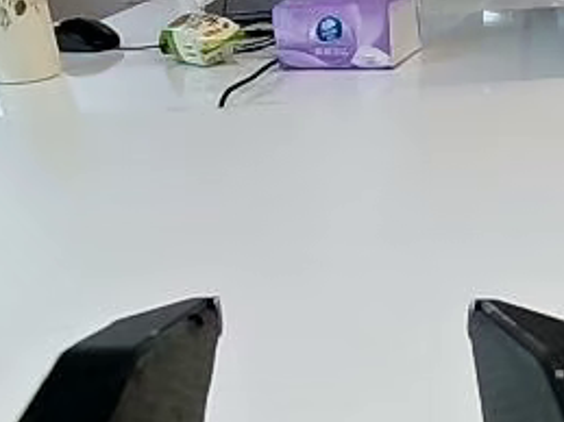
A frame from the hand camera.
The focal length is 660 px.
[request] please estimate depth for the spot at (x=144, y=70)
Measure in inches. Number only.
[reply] 30
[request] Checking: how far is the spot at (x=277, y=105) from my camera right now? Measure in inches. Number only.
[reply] 22
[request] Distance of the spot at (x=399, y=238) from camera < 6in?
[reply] no
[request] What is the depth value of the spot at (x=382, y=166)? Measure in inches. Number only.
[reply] 16
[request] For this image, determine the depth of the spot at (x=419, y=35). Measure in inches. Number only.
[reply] 27
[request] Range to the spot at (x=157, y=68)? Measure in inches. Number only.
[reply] 29
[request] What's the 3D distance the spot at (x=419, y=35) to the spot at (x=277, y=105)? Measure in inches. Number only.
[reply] 9
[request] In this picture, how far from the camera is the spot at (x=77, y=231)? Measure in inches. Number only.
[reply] 15
